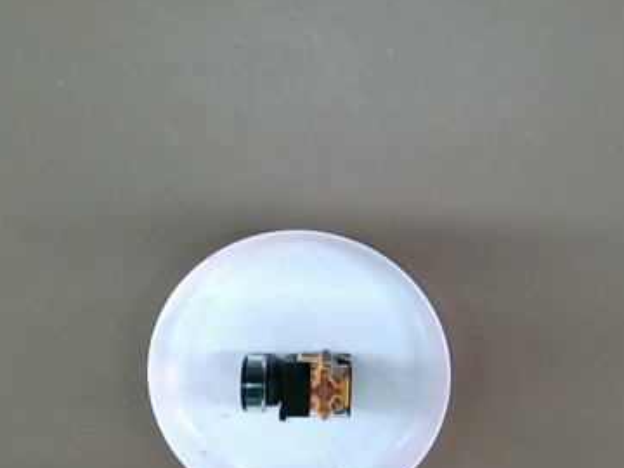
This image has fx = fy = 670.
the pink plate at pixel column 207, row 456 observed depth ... 0.42 metres
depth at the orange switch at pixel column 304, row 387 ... 0.39 metres
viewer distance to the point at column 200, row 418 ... 0.42 metres
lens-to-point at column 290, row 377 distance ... 0.39 metres
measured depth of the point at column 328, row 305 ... 0.41 metres
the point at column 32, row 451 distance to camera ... 0.44 metres
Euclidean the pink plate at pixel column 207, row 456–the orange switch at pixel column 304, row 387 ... 0.09 metres
